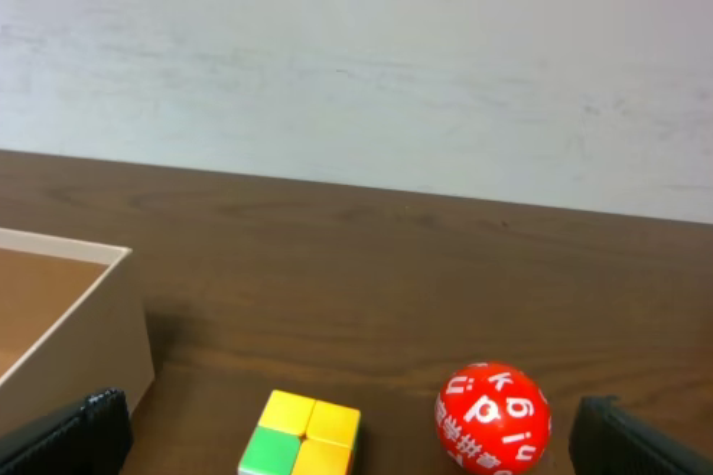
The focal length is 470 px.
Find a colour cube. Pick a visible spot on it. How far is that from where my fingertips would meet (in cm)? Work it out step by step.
Where the fingertips would meet: pixel (342, 430), depth ≈ 9.5 cm
Colour cube: pixel (298, 459), depth ≈ 21.6 cm
Ahead = object depth − fingertip depth = 21.6 − 9.5 = 12.1 cm
Right of the fingertips ≈ -2.1 cm
Down from the fingertips ≈ 5.9 cm
Distance = √(ahead² + right² + down²) = √(12.1² + (-2.1)² + 5.9²) = 13.6 cm
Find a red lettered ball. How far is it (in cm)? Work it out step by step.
Position in the image: (494, 423)
Opposite edges: (454, 458), (531, 381)
Size in the image = √((531 − 454)² + (458 − 381)²) = 109 px
Real size ≈ 6.0 cm
Depth = focal length × real size ÷ size in the image = 470 × 6.0 ÷ 109 = 25.9 cm
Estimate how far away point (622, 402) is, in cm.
33.5
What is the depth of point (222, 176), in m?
0.600
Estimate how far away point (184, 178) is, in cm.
58.4
